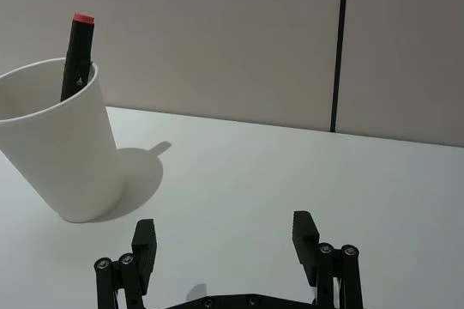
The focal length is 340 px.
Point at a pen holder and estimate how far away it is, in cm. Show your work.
Pixel: (54, 145)
Opposite edges: (19, 172), (102, 96)
Apparent span = sqrt((102 - 19)^2 + (172 - 96)^2) = 113 px
Actual span ≈ 8.2 cm
Depth = focal length * actual span / apparent span = 340 * 8.2 / 113 = 24.7 cm
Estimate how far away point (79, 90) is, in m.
0.253
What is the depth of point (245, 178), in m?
0.307
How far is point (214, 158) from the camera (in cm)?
33.1
